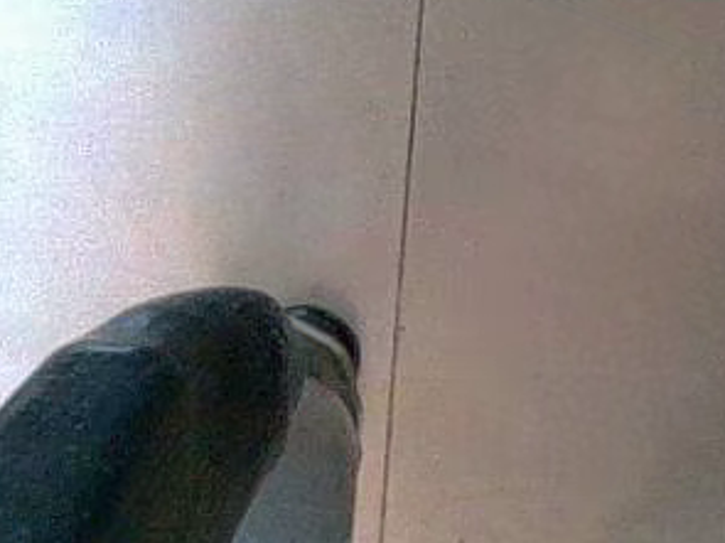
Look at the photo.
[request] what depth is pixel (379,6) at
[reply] approx. 60cm
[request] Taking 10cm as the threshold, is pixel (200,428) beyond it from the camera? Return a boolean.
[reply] false
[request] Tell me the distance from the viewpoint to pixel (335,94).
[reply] approx. 60cm
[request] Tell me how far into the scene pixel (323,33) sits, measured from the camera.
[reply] approx. 60cm
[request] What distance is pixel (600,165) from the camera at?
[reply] approx. 60cm
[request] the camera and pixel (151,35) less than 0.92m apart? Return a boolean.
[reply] true
